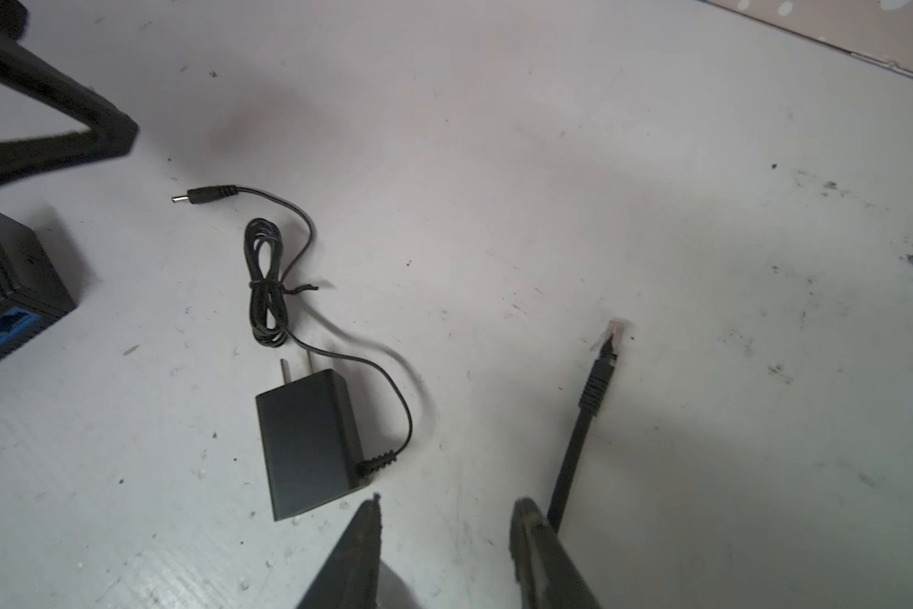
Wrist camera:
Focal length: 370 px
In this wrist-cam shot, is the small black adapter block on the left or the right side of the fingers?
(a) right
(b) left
(b)
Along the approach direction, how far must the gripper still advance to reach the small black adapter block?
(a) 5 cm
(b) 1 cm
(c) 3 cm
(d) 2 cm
(a)
